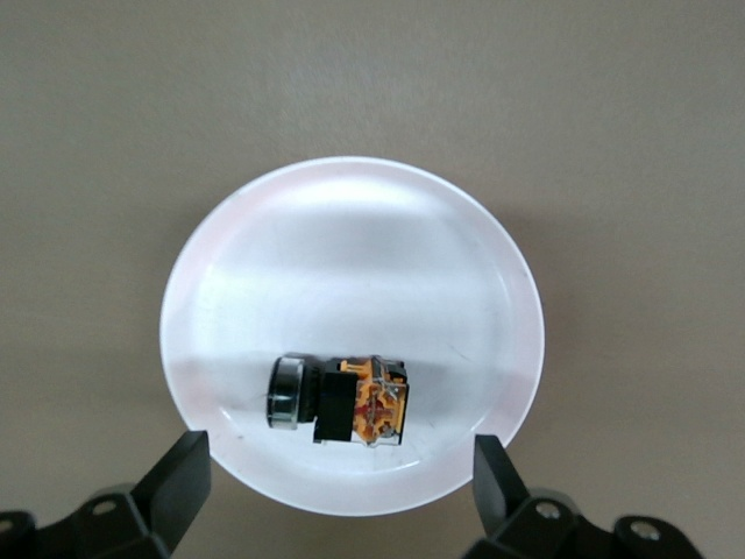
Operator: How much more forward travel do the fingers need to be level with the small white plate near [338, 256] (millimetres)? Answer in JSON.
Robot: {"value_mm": 68}
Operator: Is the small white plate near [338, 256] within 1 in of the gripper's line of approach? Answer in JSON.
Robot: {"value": false}
